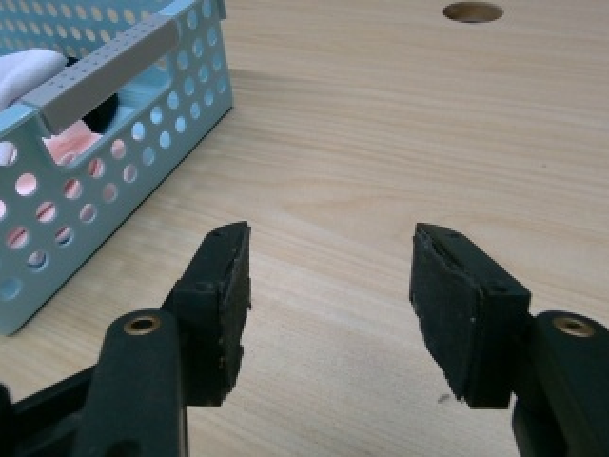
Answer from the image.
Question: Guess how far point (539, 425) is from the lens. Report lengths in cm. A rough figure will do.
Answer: roughly 6 centimetres

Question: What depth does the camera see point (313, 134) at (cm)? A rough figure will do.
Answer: roughly 26 centimetres

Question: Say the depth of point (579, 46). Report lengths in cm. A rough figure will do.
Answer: roughly 30 centimetres

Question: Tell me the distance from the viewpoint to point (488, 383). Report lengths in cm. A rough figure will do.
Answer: roughly 7 centimetres

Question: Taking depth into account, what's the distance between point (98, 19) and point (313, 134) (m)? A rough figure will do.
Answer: roughly 0.18 metres

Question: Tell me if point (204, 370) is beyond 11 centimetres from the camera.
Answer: no

